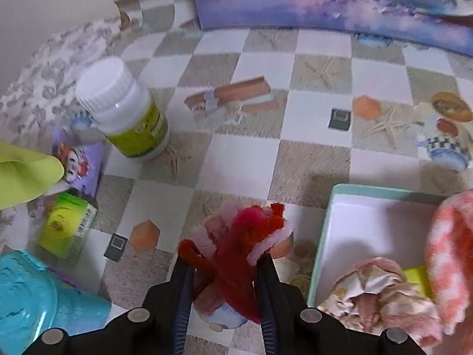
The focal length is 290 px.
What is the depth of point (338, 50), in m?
0.293
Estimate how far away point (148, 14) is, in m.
0.421
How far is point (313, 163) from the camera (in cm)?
24.3
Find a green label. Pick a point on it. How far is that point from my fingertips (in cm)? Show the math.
Where the fingertips would meet: pixel (222, 264), depth ≈ 12.9 cm
Green label: pixel (138, 141), depth ≈ 25.9 cm
Forward = object depth - fingertip depth = 25.9 - 12.9 = 13.0 cm
Right of the fingertips ≈ -7.7 cm
Down from the fingertips ≈ -7.7 cm
Straight-line distance = √(forward² + right² + down²) = √(13.0² + (-7.7)² + (-7.7)²) = 17.0 cm
